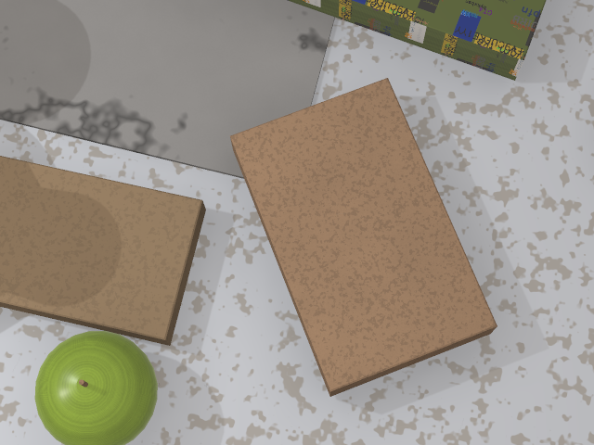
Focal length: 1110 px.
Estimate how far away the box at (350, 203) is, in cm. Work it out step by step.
True size ≈ 15.1 cm
Opposite edges: (312, 105), (414, 364)
Size in the image = √((414 - 312)² + (364 - 105)²) = 278 px
Distance from the camera = focal length × true size / size in the image = 1110 × 15.1 / 278 = 60.3 cm
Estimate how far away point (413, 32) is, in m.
0.632
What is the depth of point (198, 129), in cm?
63.6
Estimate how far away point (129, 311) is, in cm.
59.0
